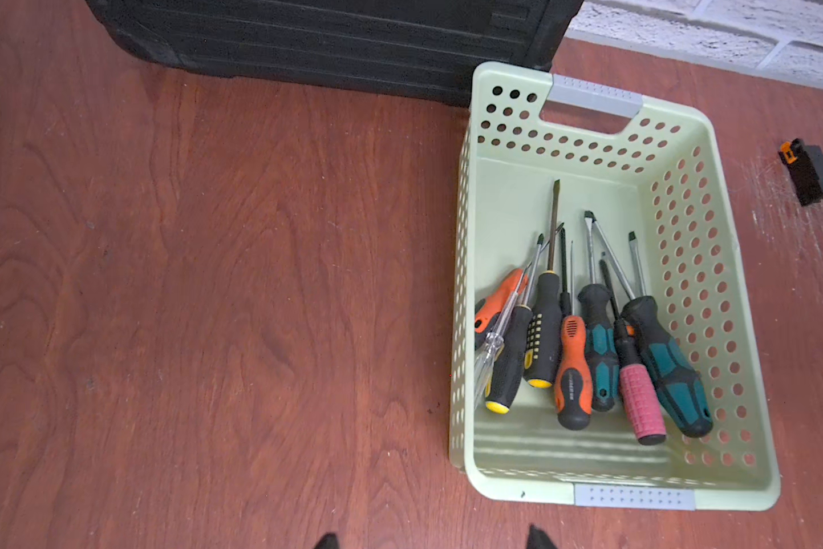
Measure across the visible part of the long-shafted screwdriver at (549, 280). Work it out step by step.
Real size ≈ 19.7 cm
Opposite edges: (540, 387), (558, 179)
Apparent size = √((558 − 540)² + (387 − 179)²) = 209 px
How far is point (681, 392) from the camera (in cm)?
28.8
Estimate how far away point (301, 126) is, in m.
0.35
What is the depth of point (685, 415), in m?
0.28
